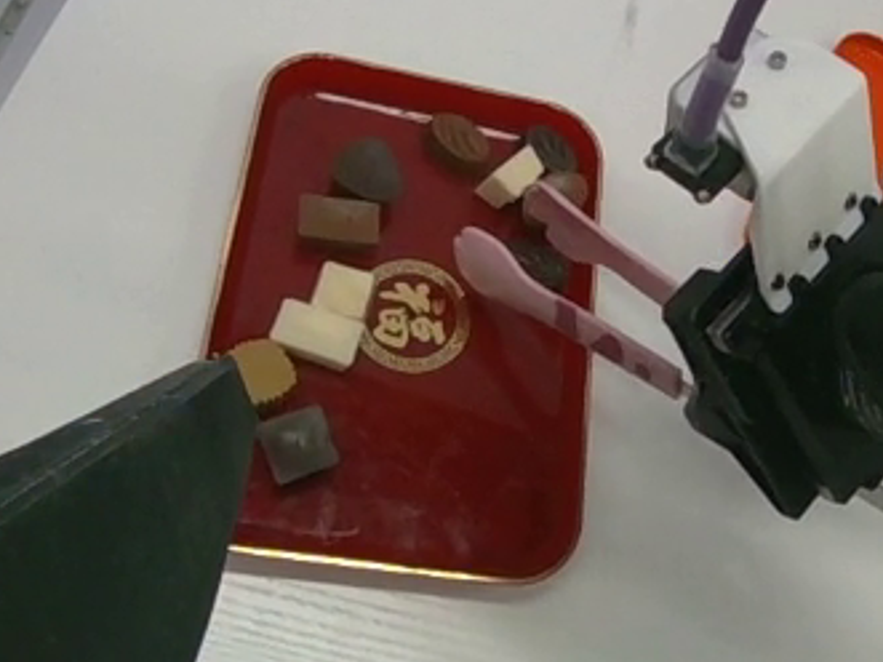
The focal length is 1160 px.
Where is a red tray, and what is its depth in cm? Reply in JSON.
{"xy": [446, 497], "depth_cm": 50.0}
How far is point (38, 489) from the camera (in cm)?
9.8
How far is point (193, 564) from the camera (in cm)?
13.0
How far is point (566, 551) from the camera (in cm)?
49.3
